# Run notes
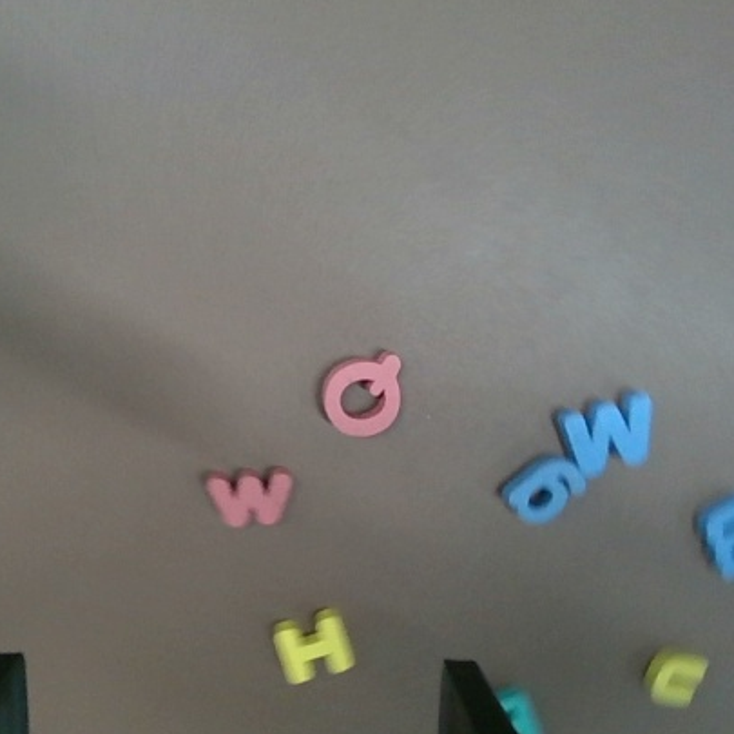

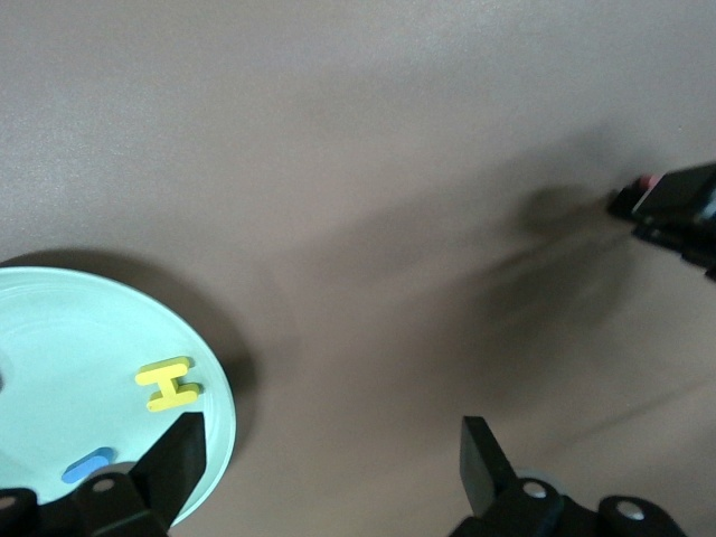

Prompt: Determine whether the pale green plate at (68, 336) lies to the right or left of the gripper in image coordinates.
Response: left

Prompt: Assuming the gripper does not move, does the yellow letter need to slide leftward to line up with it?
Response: no

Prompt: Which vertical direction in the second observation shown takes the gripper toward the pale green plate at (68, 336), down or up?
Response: up

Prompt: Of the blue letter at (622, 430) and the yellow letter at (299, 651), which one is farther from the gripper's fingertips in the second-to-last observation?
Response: blue letter

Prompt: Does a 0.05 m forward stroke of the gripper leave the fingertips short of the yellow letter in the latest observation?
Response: yes

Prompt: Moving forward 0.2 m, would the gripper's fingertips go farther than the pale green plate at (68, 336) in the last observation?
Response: yes

